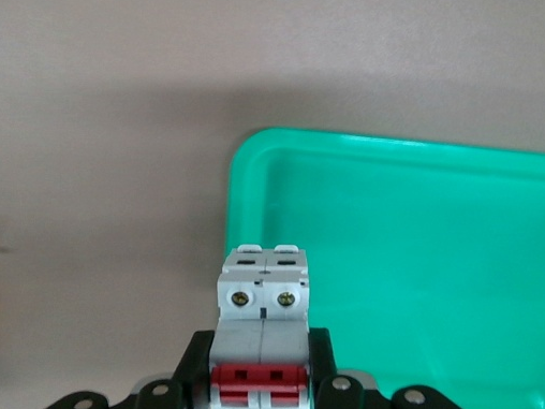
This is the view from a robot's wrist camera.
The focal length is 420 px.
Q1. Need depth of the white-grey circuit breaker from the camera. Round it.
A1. 16 centimeters.

